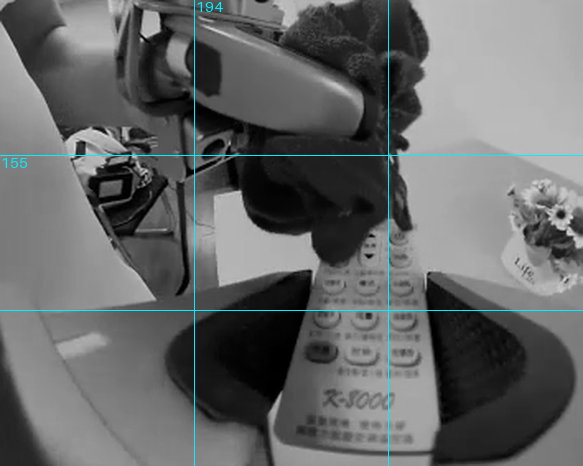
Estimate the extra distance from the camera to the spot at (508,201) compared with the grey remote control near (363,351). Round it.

Around 37 centimeters.

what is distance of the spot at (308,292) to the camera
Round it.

Around 11 centimeters.

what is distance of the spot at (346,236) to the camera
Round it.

Around 10 centimeters.

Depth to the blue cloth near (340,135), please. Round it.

Around 8 centimeters.

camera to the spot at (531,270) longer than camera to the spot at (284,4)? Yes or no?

No.

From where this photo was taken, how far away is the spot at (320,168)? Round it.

Around 8 centimeters.

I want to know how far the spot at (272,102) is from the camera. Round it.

Around 8 centimeters.

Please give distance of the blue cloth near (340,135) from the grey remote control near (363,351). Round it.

Around 7 centimeters.

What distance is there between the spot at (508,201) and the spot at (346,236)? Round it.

Around 61 centimeters.

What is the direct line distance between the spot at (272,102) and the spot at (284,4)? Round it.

Around 367 centimeters.

